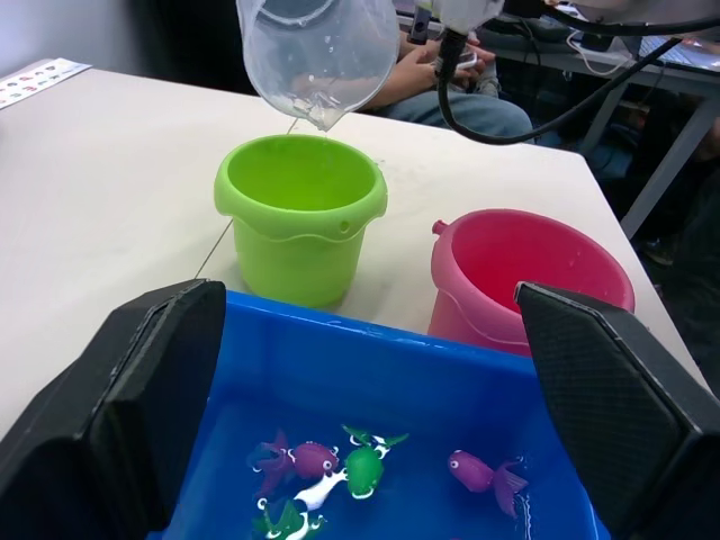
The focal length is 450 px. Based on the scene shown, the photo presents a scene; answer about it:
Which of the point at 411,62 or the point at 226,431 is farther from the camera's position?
the point at 411,62

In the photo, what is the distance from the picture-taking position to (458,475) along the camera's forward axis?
0.213 metres

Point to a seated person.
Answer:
(486, 115)

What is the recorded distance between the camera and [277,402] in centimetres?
23.3

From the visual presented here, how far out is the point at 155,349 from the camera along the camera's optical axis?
6.4cm

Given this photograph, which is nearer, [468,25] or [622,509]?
[622,509]

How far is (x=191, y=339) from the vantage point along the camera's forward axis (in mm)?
77

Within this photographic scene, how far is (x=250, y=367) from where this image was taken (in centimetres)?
22.3

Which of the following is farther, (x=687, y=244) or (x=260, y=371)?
(x=687, y=244)

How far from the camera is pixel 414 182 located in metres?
0.475

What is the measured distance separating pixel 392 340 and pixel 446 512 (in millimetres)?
85

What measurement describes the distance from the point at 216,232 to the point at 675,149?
1138mm

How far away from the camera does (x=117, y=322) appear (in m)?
0.069

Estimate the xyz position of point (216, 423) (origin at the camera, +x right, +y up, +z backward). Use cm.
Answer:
(-7.1, -7.7, -22.3)

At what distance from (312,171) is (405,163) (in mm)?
210

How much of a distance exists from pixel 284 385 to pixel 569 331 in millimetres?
172

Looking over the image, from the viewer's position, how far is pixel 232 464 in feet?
0.683

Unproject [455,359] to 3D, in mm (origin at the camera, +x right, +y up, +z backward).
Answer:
(45, -40, -202)
